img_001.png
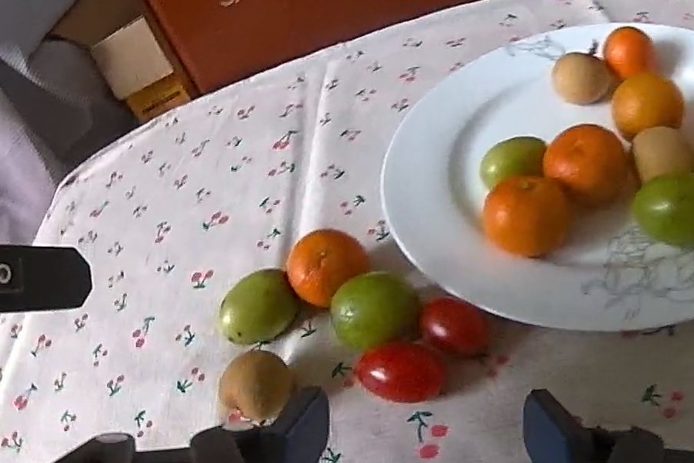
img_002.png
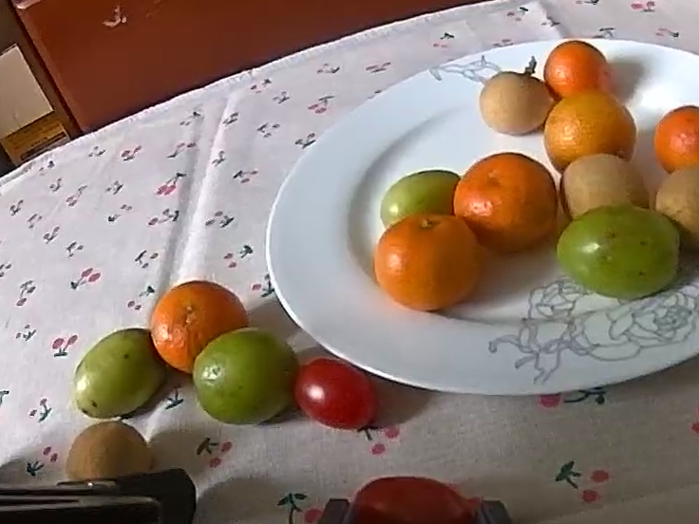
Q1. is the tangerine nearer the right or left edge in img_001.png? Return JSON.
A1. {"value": "right"}

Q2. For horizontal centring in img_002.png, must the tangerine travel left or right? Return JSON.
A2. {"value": "right"}

